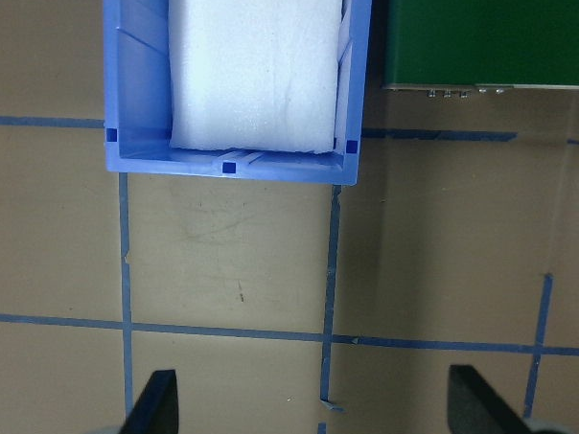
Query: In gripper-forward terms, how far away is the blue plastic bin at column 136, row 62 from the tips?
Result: Looks like 23.3 centimetres.
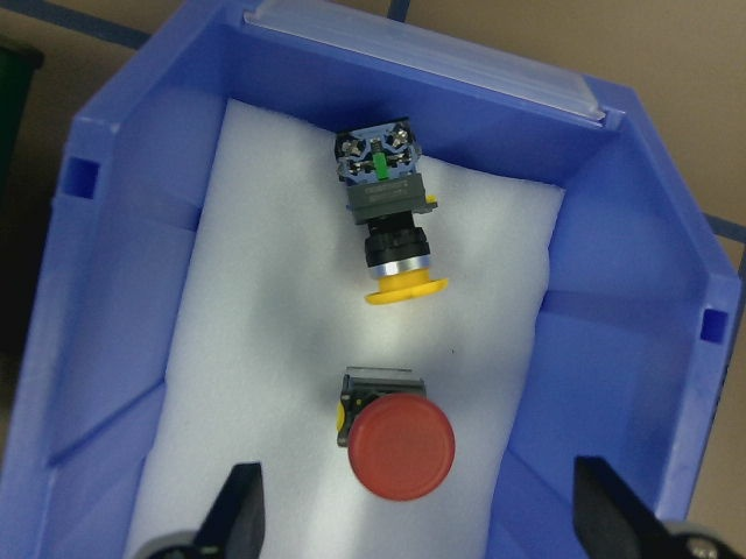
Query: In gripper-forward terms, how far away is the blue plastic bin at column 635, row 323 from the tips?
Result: Looks like 4.6 centimetres.
